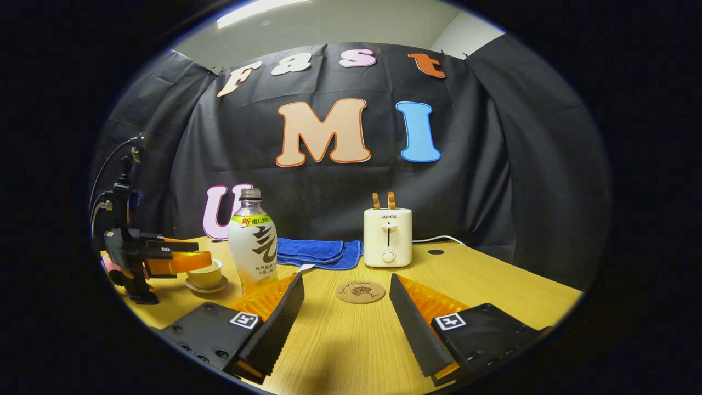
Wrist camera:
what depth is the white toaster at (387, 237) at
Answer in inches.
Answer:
17.6 inches
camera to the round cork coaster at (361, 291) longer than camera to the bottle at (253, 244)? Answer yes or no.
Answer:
Yes
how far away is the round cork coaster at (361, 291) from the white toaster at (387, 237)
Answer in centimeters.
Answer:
18.2 centimeters
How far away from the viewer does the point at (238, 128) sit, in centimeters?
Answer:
71.2 centimeters
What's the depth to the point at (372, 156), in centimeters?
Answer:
69.0 centimeters
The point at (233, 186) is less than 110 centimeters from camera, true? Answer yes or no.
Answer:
Yes
